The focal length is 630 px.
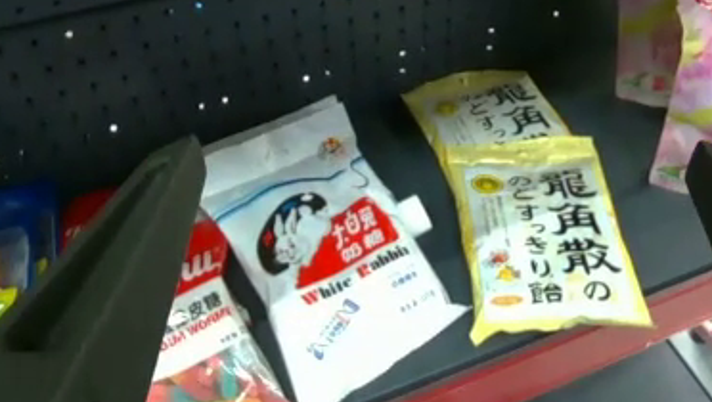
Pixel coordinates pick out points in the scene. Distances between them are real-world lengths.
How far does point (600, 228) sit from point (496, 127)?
141mm

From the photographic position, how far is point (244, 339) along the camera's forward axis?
442 mm

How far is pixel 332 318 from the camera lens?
1.479 ft

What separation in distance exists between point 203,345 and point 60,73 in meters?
0.247

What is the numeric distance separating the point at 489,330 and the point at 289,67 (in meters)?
0.290

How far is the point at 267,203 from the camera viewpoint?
49.1 centimetres

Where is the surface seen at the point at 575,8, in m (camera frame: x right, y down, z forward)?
(0.227, -0.197, 0.628)

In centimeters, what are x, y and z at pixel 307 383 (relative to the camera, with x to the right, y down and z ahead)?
(-3.2, 12.6, 43.7)

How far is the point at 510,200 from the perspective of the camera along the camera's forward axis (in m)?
0.512

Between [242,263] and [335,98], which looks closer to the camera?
[242,263]

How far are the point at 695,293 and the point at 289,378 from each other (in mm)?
323

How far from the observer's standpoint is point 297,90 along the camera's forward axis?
589mm

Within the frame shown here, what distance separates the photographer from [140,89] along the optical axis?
0.539 meters

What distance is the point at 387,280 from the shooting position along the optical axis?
0.464 m

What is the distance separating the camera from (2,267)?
49.7cm

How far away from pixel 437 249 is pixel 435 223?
0.091 feet

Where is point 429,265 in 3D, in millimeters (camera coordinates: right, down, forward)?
(60, 52, 499)

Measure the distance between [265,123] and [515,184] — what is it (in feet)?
0.784

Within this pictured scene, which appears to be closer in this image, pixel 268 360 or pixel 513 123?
pixel 268 360

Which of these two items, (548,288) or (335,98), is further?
(335,98)

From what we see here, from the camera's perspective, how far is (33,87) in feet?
1.673
